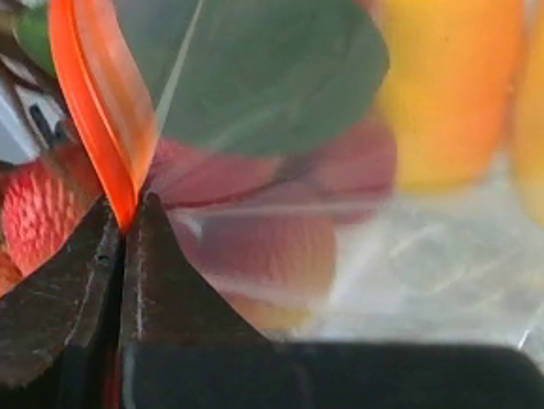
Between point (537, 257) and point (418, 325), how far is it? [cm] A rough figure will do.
8 centimeters
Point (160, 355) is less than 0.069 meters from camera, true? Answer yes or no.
yes
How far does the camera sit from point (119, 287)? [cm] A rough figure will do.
10 centimeters
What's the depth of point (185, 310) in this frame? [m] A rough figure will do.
0.09 meters
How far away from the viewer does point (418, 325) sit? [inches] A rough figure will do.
17 inches
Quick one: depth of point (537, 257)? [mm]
378 millimeters
